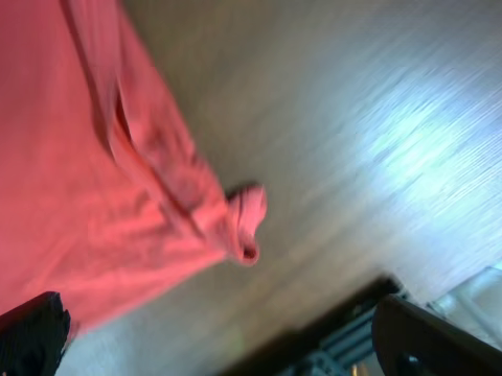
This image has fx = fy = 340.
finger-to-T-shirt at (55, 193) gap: 9.2 in
